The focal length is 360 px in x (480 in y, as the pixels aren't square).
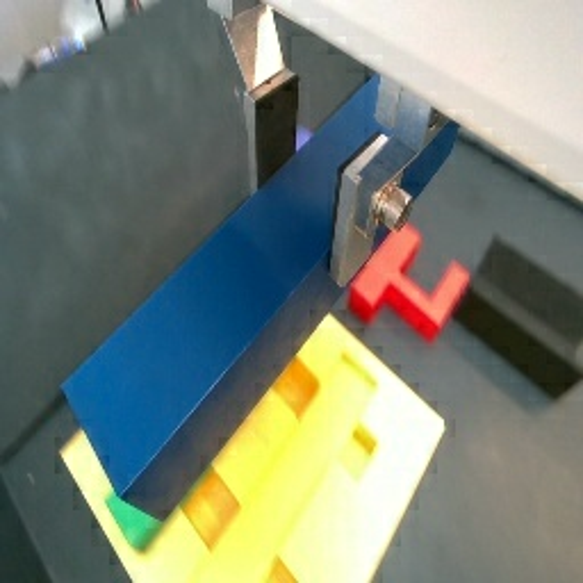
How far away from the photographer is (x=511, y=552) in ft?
1.006

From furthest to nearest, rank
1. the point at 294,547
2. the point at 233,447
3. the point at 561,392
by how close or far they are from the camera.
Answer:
the point at 561,392
the point at 233,447
the point at 294,547

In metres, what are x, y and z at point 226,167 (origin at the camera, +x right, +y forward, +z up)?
(-0.075, 0.459, 0.122)

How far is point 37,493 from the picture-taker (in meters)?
0.331

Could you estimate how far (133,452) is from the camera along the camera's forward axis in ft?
0.380

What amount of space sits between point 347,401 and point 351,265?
194mm

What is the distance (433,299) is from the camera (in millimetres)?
385

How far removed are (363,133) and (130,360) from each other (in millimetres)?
134

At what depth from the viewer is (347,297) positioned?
16.53 inches

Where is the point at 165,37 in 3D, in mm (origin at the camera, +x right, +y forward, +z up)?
(-137, 406, 221)

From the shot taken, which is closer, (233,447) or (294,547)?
(294,547)

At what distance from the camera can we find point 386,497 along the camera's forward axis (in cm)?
27.7

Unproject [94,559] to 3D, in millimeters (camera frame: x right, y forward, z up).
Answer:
(-165, 306, -172)

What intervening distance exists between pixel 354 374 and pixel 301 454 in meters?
0.075

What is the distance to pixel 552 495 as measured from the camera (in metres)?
0.326

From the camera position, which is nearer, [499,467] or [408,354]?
[499,467]

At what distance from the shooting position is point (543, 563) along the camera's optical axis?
303 millimetres

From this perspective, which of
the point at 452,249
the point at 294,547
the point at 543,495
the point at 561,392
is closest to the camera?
the point at 294,547

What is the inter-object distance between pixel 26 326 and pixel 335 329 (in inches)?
11.89

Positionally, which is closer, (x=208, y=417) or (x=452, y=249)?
(x=208, y=417)

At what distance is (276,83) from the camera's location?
0.478 feet

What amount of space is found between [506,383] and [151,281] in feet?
1.306

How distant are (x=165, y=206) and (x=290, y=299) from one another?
31.9 cm
